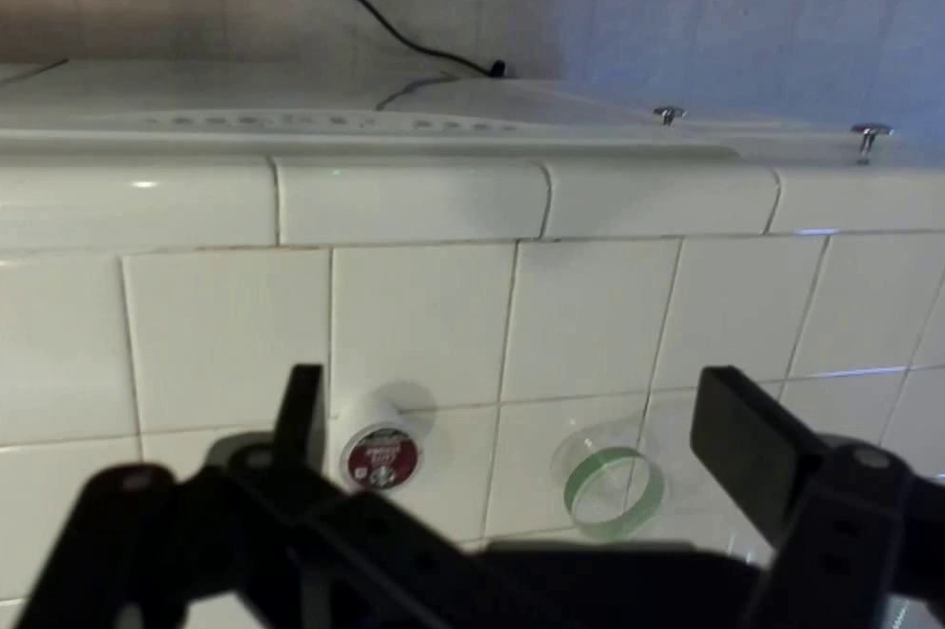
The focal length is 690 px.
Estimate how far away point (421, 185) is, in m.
0.386
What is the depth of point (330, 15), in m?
1.295
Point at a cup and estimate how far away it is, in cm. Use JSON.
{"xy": [614, 494], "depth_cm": 48.0}
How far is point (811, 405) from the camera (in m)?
0.525
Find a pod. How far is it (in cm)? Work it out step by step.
Pixel: (380, 456)
Edge pixels: (340, 470), (404, 424)
Size in pixels = √((404 - 340)² + (470 - 424)²) = 79 px
Physical size ≈ 4.5 cm
Depth = focal length × physical size / size in pixels = 690 × 4.5 / 79 = 39.3 cm
